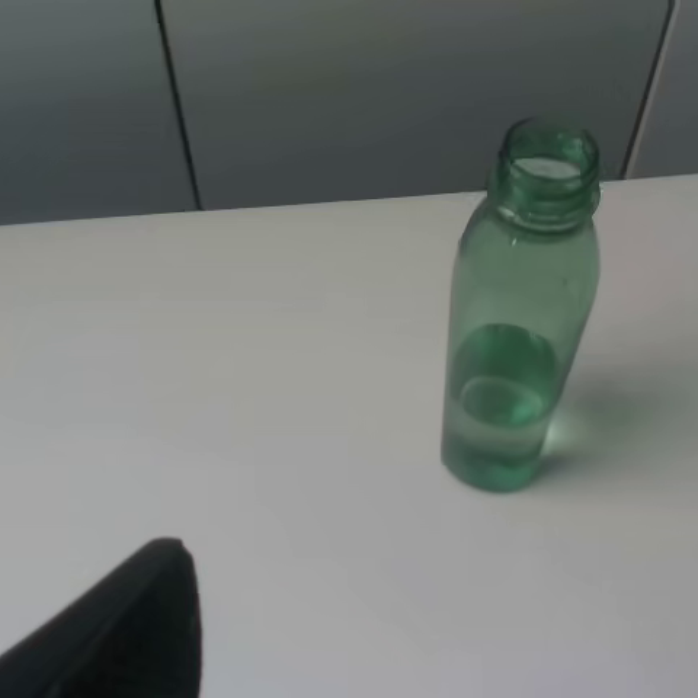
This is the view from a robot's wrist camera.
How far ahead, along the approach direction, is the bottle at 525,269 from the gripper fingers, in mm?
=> Approximately 234 mm.
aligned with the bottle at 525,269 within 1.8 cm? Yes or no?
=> No.
